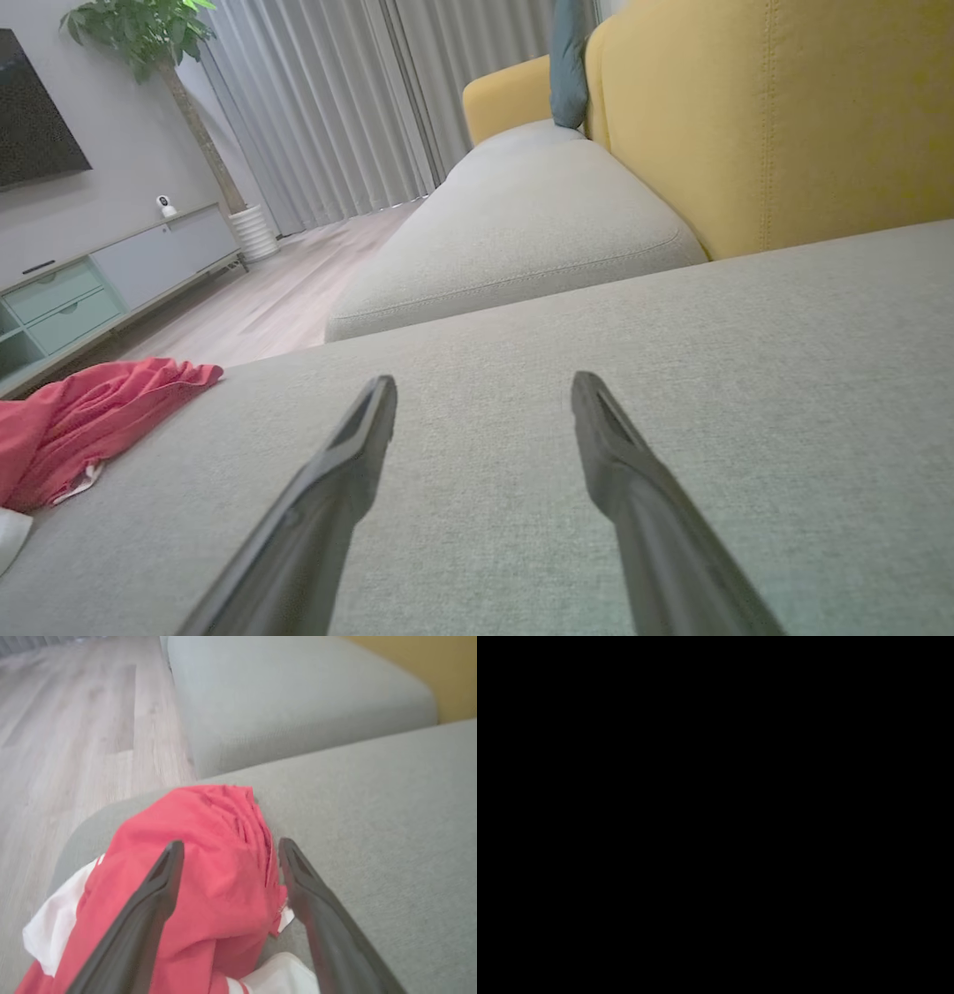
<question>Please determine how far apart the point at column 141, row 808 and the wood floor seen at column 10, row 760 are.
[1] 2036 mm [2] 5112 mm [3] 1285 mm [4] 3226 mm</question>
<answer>[3] 1285 mm</answer>
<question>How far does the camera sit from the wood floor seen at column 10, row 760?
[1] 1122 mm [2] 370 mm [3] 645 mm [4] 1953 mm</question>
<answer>[1] 1122 mm</answer>
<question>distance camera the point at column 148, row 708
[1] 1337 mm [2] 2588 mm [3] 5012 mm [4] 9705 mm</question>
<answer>[1] 1337 mm</answer>
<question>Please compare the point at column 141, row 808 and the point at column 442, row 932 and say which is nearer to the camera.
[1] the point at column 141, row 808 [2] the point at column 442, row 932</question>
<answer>[2] the point at column 442, row 932</answer>
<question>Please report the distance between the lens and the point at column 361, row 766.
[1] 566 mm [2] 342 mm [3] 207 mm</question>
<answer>[2] 342 mm</answer>
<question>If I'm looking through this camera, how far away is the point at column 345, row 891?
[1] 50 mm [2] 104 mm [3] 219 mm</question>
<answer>[3] 219 mm</answer>
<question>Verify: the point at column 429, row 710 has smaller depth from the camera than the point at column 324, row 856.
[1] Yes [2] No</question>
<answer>[2] No</answer>
